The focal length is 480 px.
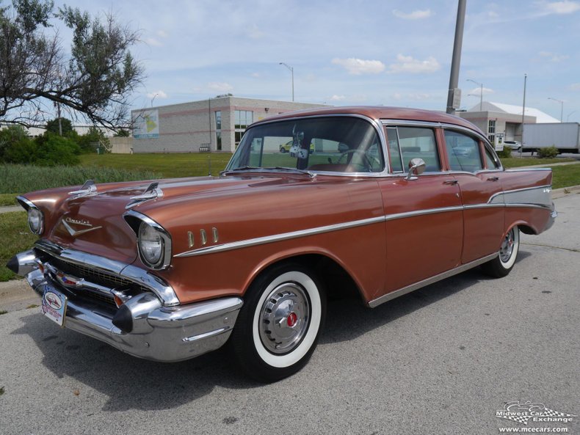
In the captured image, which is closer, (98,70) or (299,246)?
(299,246)

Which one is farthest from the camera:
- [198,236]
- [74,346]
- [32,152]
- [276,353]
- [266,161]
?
[32,152]

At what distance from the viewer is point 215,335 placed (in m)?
2.54

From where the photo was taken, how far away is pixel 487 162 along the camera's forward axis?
4.95 meters

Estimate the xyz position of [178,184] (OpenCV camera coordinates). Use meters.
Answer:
(-0.83, -0.24, 3.58)

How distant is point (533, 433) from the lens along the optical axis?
8.00 ft

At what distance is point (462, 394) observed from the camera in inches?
110

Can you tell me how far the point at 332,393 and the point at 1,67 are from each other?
11.3m

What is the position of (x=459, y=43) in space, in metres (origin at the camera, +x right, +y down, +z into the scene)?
(3.43, -3.52, 9.77)

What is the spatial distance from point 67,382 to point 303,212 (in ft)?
5.90

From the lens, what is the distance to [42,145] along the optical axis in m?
15.9

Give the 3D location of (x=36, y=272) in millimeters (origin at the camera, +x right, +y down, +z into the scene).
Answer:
(-1747, 379, 3328)

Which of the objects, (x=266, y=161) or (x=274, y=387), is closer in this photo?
(x=274, y=387)

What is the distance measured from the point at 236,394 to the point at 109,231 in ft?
3.93

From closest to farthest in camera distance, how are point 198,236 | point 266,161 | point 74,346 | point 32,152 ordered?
1. point 198,236
2. point 74,346
3. point 266,161
4. point 32,152

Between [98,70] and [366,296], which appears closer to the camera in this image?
[366,296]

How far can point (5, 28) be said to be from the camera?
34.7ft

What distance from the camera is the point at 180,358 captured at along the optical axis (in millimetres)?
2490

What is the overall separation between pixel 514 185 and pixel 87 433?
14.4ft

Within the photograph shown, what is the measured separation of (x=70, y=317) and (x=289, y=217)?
1.40 m

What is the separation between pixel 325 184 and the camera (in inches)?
130

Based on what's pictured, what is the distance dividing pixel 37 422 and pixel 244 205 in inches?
62.5

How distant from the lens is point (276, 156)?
13.4 ft
